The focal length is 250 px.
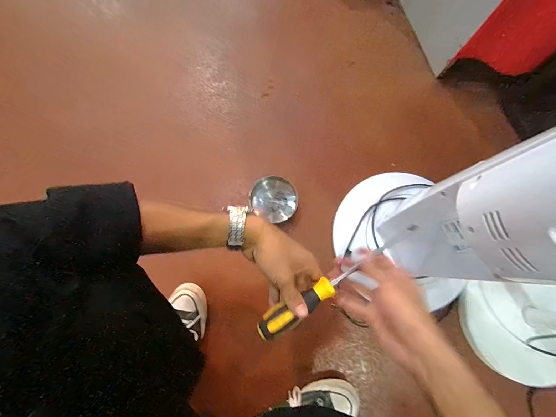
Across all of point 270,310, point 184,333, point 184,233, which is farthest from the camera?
point 184,333

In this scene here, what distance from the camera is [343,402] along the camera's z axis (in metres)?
0.50

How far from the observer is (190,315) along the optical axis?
547 millimetres

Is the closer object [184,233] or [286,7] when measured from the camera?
[184,233]

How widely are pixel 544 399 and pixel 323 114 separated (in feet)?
2.82

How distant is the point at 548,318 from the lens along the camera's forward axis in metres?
0.54

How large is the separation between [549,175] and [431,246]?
24.2cm

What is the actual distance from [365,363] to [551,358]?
1.415 ft

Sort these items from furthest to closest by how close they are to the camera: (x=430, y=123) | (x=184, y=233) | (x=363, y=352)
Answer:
(x=430, y=123), (x=363, y=352), (x=184, y=233)

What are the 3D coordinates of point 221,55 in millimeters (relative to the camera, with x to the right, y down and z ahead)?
(-168, -459, 740)

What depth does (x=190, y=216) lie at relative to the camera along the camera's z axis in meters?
0.27

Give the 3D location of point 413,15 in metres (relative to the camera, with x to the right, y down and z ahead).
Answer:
(0.425, -0.605, 0.777)

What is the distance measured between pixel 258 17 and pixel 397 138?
0.56 meters

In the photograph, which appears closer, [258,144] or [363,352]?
[363,352]

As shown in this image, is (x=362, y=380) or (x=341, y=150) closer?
(x=362, y=380)

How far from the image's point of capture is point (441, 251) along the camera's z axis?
1.438ft

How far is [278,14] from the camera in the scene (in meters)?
0.75

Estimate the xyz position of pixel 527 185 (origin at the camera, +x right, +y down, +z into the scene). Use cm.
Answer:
(25.3, -2.3, 25.2)

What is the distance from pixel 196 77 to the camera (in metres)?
0.71

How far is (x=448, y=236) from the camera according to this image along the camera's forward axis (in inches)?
16.26

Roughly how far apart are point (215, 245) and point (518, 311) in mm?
713

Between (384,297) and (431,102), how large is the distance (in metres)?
0.66

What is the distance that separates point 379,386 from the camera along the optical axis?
1.827ft
